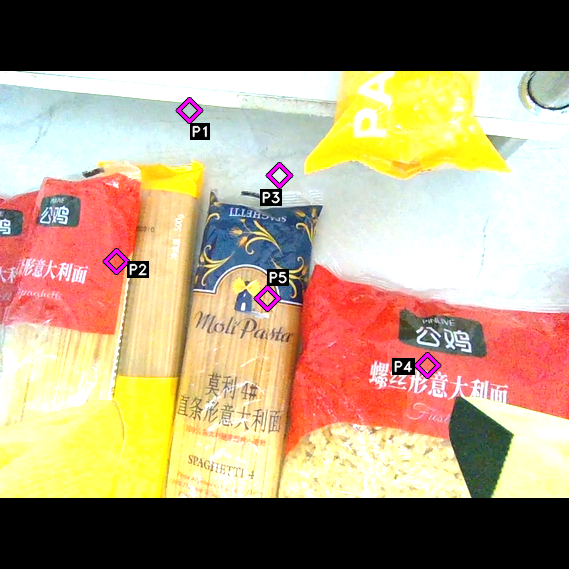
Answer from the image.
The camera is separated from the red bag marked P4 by 0.19 metres.
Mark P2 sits 0.23 metres from the camera.
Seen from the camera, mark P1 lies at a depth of 0.28 metres.
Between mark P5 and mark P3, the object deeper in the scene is mark P3.
